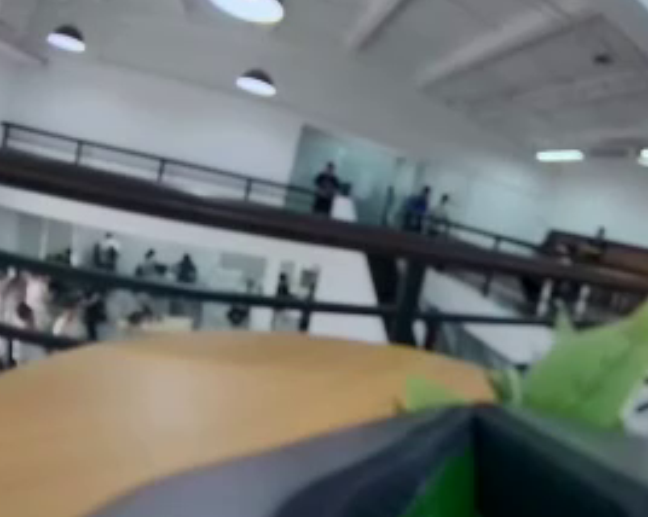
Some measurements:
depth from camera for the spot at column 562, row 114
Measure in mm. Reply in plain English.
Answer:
From the lens, the spot at column 562, row 114 is about 4433 mm away.
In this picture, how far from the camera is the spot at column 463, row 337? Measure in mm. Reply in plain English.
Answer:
From the viewpoint of this photo, the spot at column 463, row 337 is 4596 mm away.
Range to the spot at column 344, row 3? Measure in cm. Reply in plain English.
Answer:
Along the camera's viewing axis, the spot at column 344, row 3 is 425.4 cm out.
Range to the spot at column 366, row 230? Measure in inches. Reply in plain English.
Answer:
The distance between the lens and the spot at column 366, row 230 is 37.7 in.
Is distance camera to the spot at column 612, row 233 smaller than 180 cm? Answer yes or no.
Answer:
No
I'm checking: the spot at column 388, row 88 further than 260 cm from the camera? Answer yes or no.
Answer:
Yes
